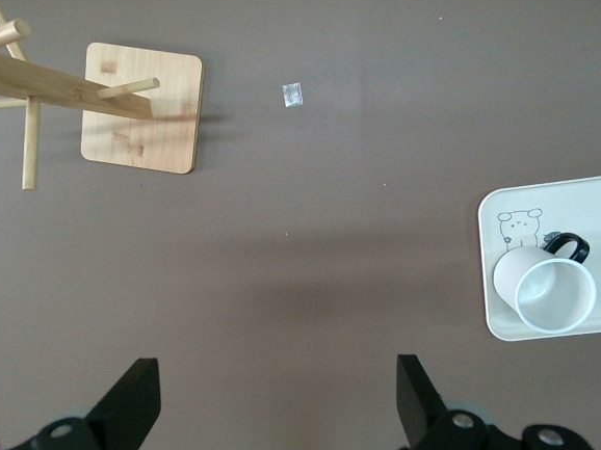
[request] Gripper-frame vertical error to the small pale scrap in m?
[reply] up: 0.191 m
[request] Tell me the distance from the viewpoint to the small pale scrap. (Unit: m)
[reply] 0.539 m
